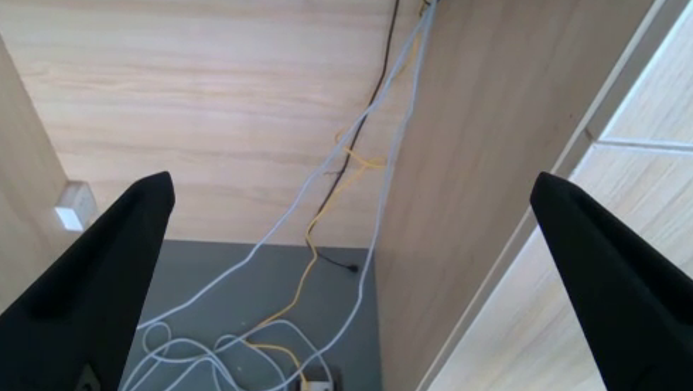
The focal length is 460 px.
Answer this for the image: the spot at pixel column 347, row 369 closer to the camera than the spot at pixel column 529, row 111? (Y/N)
N
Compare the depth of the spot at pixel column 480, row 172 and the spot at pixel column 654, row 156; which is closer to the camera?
the spot at pixel column 654, row 156
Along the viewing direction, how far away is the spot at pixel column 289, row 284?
approx. 1.149m
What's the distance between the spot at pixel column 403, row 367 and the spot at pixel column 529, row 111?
approx. 0.567m
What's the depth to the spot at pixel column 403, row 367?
approx. 0.860m
